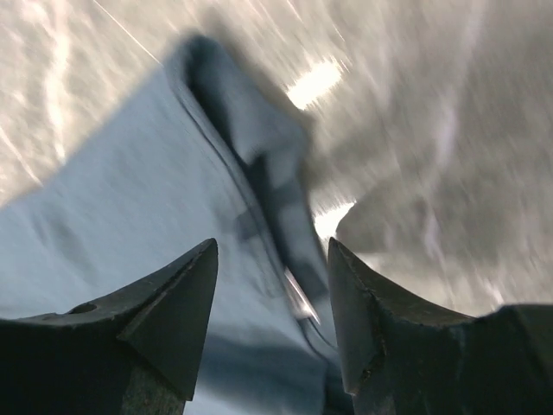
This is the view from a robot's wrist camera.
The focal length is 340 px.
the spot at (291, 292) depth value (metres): 0.165
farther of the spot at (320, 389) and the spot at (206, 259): spot at (320, 389)
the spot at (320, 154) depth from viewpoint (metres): 0.134
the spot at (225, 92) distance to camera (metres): 0.129
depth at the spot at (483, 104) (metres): 0.103
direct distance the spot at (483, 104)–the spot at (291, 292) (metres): 0.112
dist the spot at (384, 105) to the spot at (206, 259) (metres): 0.084
